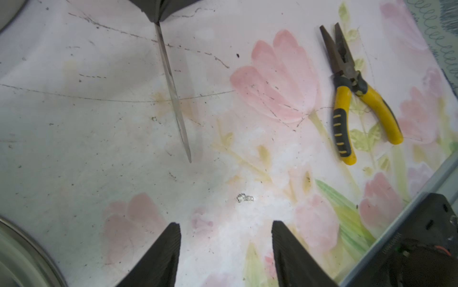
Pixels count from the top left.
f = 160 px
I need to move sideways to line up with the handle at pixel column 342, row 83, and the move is 139 mm right.
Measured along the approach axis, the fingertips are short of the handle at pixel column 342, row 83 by 137 mm.
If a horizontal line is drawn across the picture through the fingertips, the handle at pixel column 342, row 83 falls above it.
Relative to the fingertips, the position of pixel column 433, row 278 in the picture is lower.
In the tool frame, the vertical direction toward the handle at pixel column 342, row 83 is up.
